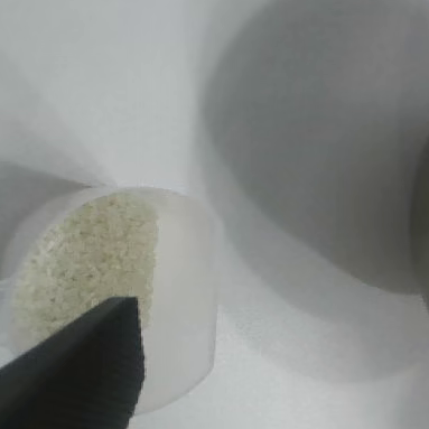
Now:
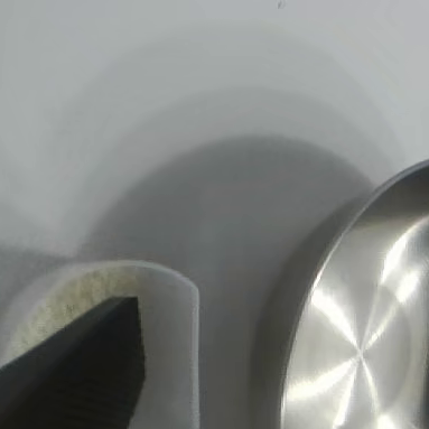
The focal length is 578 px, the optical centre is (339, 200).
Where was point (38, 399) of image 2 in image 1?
on the gripper
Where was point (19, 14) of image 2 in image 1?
out of view
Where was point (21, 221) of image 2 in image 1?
[31, 147]
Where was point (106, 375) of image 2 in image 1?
on the gripper
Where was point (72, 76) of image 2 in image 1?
out of view
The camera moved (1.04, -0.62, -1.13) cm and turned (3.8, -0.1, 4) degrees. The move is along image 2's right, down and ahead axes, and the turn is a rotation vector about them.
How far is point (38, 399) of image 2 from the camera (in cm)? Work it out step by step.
In image 1: it moves with the camera, so can't triangulate
Depth by eye ~ 8.2 cm
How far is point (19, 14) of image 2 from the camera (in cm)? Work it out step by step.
In image 1: out of view, so can't triangulate
Depth by eye ~ 25.6 cm
